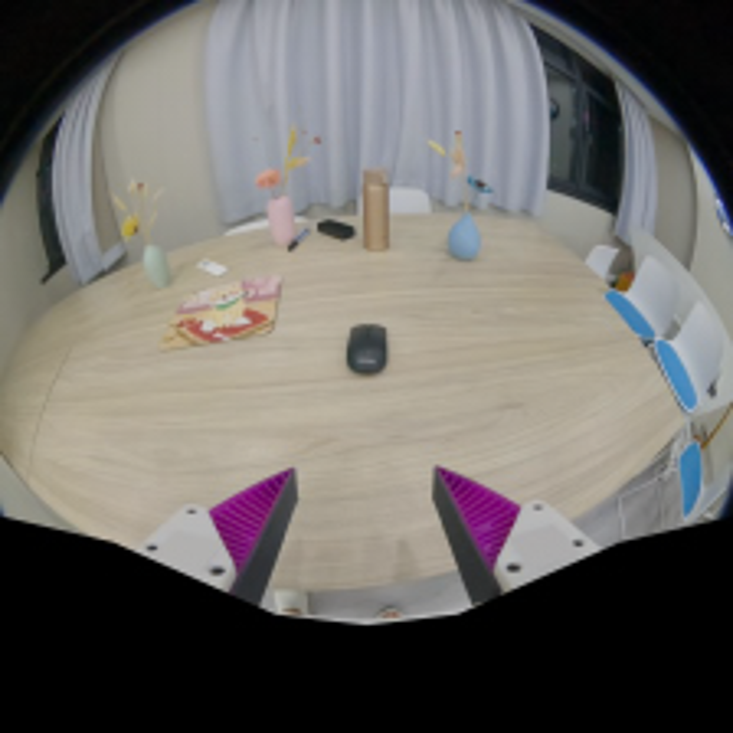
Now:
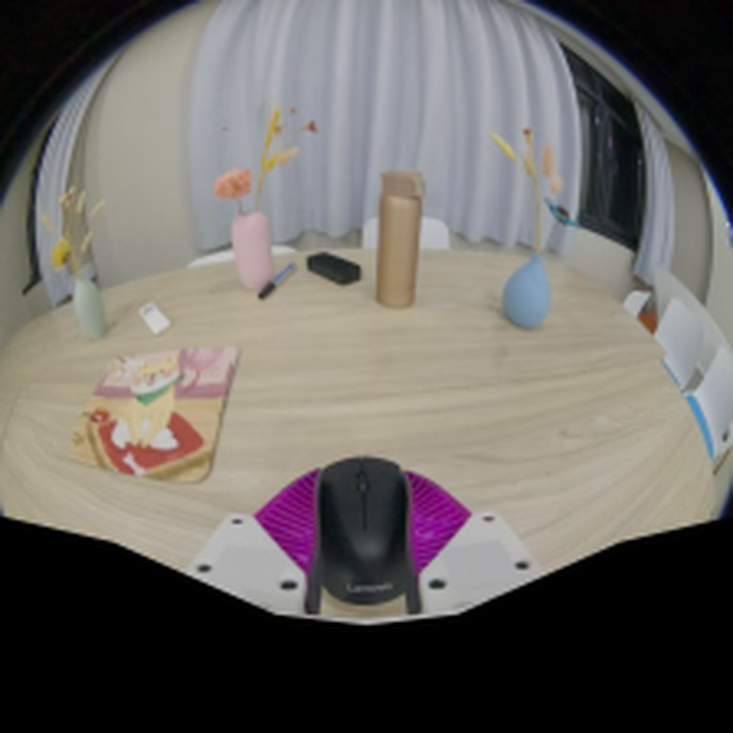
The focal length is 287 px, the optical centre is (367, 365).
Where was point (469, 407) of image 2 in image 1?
[413, 296]
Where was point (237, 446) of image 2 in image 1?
[288, 317]
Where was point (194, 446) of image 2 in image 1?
[262, 320]
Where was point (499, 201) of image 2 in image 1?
[471, 172]
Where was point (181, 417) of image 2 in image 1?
[251, 309]
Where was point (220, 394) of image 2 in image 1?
[274, 297]
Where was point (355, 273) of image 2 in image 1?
[349, 232]
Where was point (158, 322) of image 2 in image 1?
[218, 269]
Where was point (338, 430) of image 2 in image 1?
[341, 306]
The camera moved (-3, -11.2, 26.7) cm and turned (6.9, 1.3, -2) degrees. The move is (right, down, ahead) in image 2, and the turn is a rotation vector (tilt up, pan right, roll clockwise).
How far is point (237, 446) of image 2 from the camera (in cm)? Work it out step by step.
Match in image 1: (288, 317)
Lens distortion: too large to triangulate
Depth ≈ 25.1 cm
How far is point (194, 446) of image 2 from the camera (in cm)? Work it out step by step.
Match in image 1: (262, 320)
Lens distortion: too large to triangulate
Depth ≈ 24.1 cm
